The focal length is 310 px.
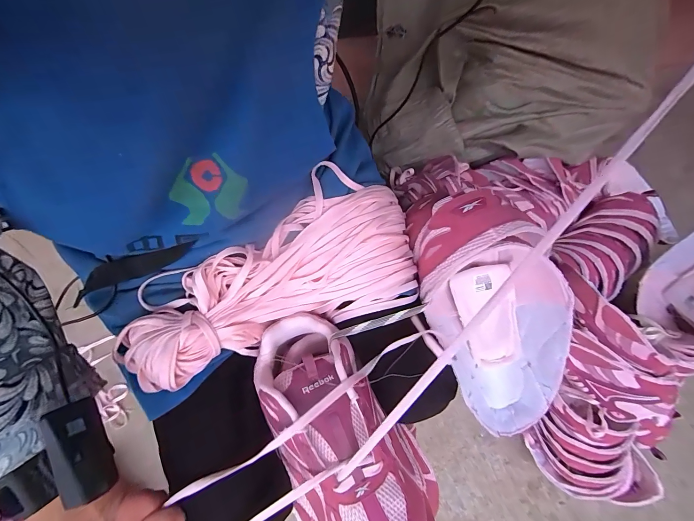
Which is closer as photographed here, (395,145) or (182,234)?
(182,234)

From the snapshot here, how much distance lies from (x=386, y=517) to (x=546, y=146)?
694mm

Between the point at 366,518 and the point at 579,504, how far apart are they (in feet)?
2.499

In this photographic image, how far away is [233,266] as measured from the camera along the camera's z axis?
0.334 m

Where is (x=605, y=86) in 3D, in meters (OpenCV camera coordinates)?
(0.566, -0.381, 0.685)

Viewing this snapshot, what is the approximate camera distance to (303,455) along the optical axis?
0.947ft

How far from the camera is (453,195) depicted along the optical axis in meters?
0.360

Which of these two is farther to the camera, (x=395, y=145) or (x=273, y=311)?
(x=395, y=145)

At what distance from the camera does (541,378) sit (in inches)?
14.85

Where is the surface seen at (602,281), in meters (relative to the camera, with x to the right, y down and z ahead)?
(0.500, 0.042, 0.612)

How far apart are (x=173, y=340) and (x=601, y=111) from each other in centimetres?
89.5

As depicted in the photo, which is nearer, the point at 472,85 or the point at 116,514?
the point at 116,514

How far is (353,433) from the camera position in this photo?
0.298 meters

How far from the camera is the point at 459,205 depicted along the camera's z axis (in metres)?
0.346

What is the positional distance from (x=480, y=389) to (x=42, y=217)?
46.1 cm

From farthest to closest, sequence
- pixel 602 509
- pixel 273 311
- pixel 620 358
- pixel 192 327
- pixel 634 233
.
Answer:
pixel 602 509
pixel 634 233
pixel 620 358
pixel 273 311
pixel 192 327

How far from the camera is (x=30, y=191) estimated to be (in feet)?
0.607

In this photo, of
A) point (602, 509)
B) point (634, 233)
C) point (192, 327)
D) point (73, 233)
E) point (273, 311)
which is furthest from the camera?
point (602, 509)

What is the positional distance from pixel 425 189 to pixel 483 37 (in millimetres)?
398

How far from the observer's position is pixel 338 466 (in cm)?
28.5

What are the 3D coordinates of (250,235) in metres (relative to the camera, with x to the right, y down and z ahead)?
(-0.103, -0.026, 0.335)

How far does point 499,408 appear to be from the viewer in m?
0.407

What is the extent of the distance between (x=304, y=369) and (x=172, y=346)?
128 mm
